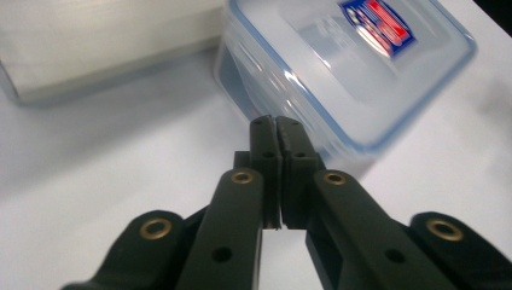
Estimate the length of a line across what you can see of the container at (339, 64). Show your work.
Real span ~ 16.4 cm
Edge pixels: (217, 79), (451, 79)
Apparent span = 451 - 217 = 234 px
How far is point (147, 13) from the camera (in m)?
0.19
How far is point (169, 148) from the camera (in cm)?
16.6
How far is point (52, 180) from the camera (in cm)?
13.8
